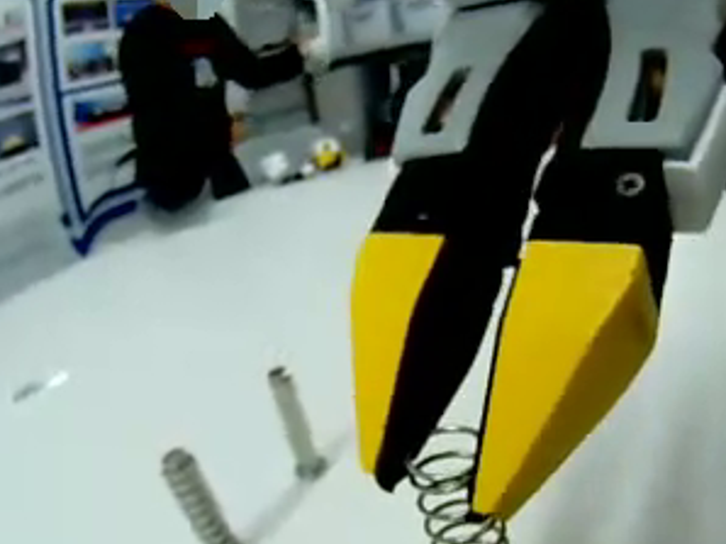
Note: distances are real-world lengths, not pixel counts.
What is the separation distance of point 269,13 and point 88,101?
1404 millimetres

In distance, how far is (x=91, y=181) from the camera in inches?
82.87

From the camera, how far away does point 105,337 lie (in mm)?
507

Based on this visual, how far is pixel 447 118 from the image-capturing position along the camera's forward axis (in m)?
0.118

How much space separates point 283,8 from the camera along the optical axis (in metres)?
3.063

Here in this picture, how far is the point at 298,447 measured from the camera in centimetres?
24.0

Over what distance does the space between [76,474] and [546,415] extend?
317 mm

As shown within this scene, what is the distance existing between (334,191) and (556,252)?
3.326 feet

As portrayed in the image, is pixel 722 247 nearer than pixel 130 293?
Yes

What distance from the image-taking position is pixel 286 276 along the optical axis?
0.573 metres

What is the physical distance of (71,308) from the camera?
0.662 meters

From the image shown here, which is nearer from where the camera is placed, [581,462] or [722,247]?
[581,462]

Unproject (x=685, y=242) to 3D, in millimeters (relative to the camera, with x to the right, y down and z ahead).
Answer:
(328, -38, 458)

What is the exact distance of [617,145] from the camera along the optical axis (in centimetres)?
8.5

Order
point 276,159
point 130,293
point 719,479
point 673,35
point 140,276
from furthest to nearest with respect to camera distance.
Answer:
point 276,159 > point 140,276 > point 130,293 > point 719,479 > point 673,35

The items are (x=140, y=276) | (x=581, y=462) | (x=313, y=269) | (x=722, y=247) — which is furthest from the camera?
(x=140, y=276)

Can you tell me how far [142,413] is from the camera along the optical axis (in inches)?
13.37

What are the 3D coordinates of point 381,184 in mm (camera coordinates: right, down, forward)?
(35, -183, 1070)

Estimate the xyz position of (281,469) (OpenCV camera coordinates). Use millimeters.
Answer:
(-46, 100, 254)

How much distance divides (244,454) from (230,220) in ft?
2.593

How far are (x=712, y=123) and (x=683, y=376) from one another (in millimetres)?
227

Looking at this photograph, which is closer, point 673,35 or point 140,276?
point 673,35

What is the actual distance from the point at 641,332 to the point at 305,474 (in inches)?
8.08
